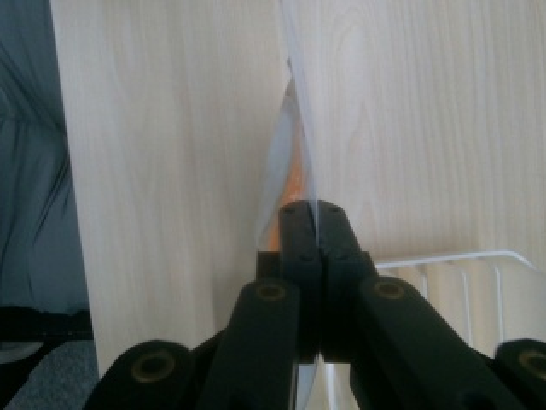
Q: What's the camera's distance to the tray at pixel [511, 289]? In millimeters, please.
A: 313 mm
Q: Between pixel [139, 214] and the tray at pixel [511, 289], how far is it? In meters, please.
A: 0.327 m
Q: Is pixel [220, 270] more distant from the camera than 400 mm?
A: no
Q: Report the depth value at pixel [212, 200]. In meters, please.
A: 0.324 m
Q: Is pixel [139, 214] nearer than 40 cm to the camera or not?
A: yes
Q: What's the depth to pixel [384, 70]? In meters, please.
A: 0.319 m
